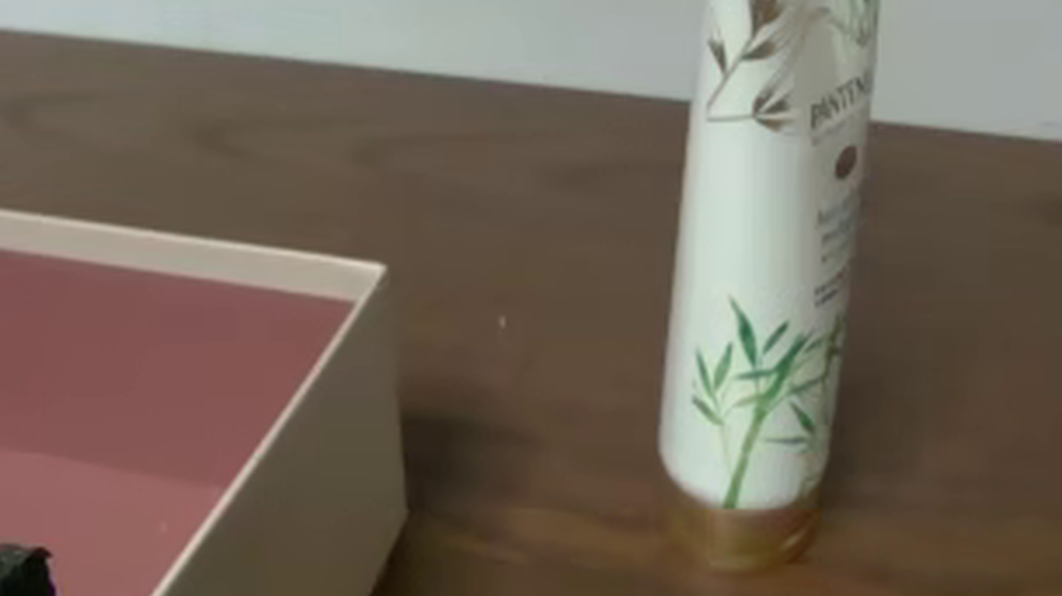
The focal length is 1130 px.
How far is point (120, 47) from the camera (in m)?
0.683
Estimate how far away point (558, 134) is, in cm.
58.6
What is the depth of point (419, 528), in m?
0.343
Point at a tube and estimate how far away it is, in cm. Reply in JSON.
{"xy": [781, 179], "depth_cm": 26.6}
